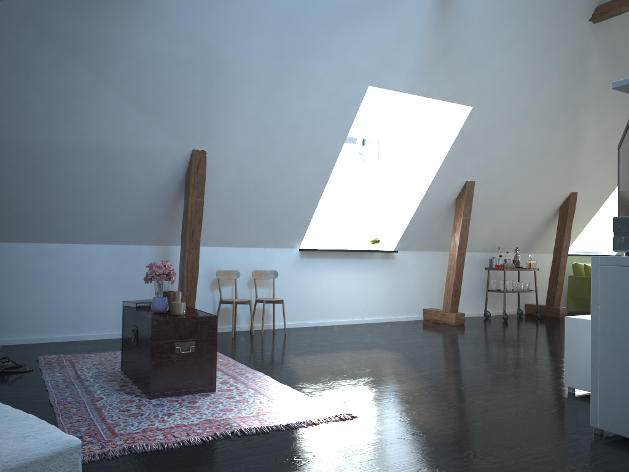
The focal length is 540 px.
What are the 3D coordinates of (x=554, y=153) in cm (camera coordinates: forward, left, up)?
(728, -321, 110)

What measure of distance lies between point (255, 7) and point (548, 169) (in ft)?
15.8

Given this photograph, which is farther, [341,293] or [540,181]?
[540,181]

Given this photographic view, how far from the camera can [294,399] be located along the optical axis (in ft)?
11.1

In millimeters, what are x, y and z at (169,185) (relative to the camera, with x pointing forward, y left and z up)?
(5339, 1424, 491)

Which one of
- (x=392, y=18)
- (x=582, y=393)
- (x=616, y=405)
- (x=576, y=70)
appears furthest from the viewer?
(x=576, y=70)

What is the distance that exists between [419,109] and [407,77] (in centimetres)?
82

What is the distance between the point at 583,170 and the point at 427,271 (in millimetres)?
2677

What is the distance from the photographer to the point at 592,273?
2.85 m

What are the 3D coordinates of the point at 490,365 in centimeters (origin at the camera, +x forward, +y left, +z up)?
(453, -146, -107)

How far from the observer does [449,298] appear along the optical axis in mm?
7157

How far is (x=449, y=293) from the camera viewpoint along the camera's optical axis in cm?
716

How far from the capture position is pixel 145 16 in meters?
4.24

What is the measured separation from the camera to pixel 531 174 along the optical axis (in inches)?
290

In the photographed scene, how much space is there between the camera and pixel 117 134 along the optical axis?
4791 millimetres

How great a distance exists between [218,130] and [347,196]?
18.5 meters

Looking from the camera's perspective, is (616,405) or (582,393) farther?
(582,393)

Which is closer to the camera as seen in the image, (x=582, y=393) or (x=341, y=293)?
(x=582, y=393)

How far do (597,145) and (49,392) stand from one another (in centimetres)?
726

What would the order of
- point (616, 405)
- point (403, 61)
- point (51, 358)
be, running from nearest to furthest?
point (616, 405)
point (51, 358)
point (403, 61)

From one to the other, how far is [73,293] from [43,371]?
1.50 metres

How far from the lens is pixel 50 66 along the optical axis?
4221mm

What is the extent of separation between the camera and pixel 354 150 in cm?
1296
